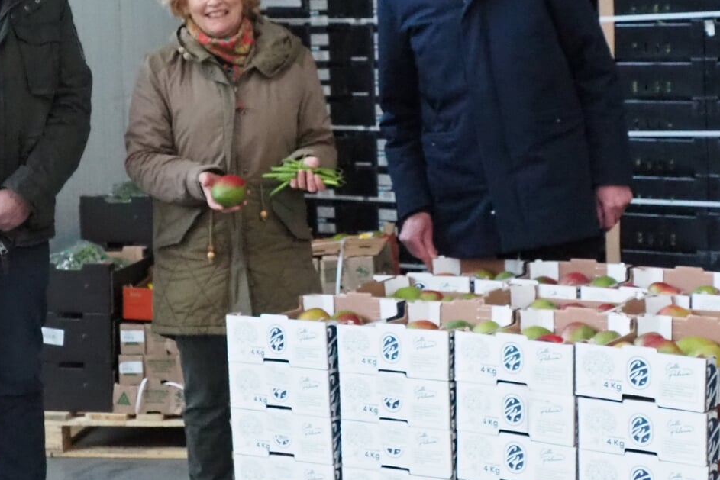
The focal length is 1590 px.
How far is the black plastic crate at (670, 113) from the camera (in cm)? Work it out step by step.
Edge pixels: (625, 115), (704, 115)
Actual size: about 34.3 cm
Size in pixels = 704 - 625 = 79 px
Distance = focal length * actual size / size in pixels = 1590 * 34.3 / 79 = 690.3 cm
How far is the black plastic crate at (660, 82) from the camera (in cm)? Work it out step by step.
Edge pixels: (619, 81), (704, 78)
Actual size: about 36.7 cm
Size in pixels = sqrt((704 - 619)^2 + (81 - 78)^2) = 85 px
Distance = focal length * actual size / size in pixels = 1590 * 36.7 / 85 = 686.5 cm
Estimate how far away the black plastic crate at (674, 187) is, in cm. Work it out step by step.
Edge pixels: (632, 187), (706, 188)
Actual size: about 32.4 cm
Size in pixels = sqrt((706 - 632)^2 + (188 - 187)^2) = 74 px
Distance = focal length * actual size / size in pixels = 1590 * 32.4 / 74 = 696.2 cm
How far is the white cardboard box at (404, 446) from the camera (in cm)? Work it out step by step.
Edge pixels: (340, 440), (453, 454)
Actual size: about 24.8 cm
Size in pixels = sqrt((453 - 340)^2 + (454 - 440)^2) = 114 px
Distance = focal length * actual size / size in pixels = 1590 * 24.8 / 114 = 345.9 cm
